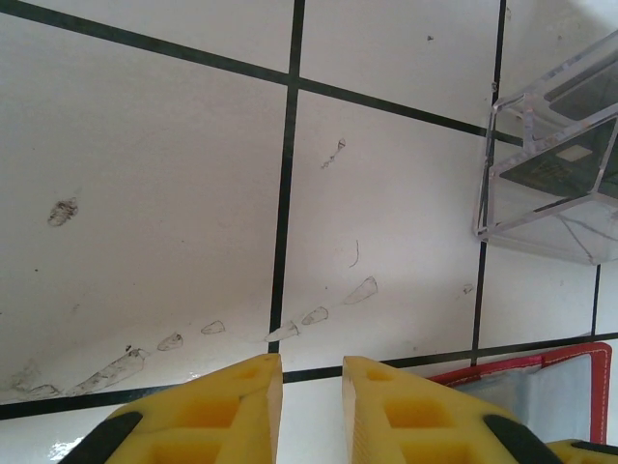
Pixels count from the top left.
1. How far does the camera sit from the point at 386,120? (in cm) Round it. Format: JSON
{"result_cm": 15}
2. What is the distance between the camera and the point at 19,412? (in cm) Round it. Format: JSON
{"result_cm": 10}
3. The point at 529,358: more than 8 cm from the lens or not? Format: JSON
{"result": true}
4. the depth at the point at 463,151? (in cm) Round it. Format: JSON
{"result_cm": 16}
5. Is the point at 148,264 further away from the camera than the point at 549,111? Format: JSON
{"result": false}
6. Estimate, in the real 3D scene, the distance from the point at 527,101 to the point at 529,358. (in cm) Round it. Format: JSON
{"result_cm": 12}
